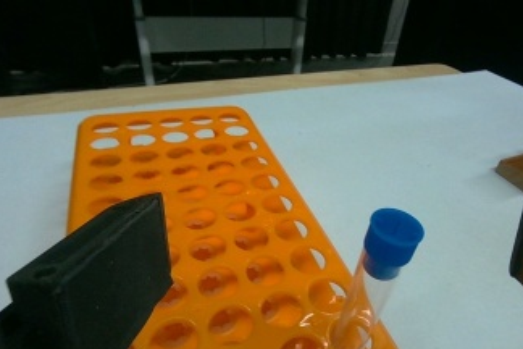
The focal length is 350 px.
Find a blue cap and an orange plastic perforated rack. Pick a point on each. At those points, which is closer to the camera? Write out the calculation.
Blue cap: at (396, 231), depth ≈ 10.6 cm
Orange plastic perforated rack: at (234, 333), depth ≈ 14.5 cm
Compare the depths: 10.6 < 14.5
Answer: blue cap
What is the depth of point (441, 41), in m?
1.357
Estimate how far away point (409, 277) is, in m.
0.241
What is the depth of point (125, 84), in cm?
182.2
